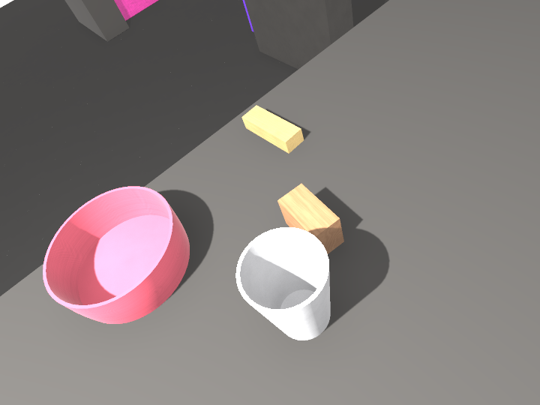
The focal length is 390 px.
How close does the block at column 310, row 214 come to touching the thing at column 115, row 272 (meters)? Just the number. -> 0.10
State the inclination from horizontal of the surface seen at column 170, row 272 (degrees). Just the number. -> 86
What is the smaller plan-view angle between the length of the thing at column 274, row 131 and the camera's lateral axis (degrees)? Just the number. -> 47
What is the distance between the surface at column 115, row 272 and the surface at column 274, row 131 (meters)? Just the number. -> 0.23
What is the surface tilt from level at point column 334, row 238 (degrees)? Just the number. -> 90
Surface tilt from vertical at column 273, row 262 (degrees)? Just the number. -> 7
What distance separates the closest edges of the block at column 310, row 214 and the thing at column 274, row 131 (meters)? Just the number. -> 0.08
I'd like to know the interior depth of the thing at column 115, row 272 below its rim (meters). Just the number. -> 0.05
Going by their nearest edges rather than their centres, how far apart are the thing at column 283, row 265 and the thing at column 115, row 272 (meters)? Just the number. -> 0.10
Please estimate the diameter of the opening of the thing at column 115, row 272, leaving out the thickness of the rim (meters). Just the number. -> 0.13
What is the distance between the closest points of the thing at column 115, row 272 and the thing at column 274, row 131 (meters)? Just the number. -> 0.14
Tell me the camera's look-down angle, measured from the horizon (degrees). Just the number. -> 51
